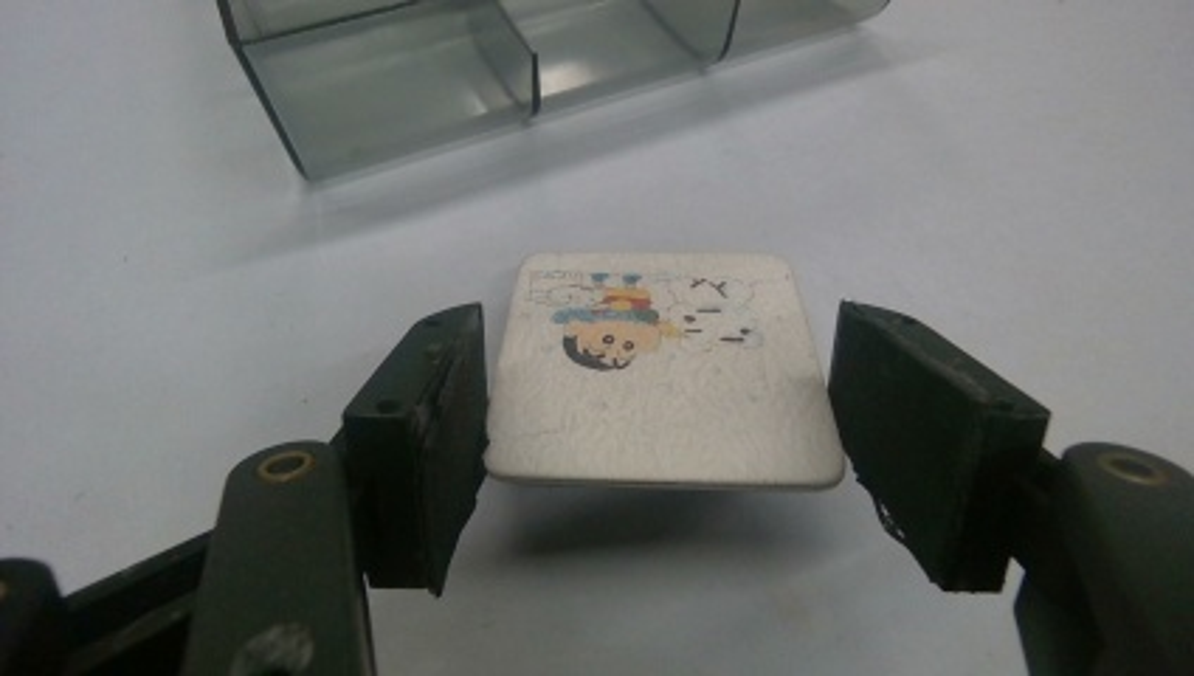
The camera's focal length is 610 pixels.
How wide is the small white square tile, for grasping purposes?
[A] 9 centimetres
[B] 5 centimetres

B

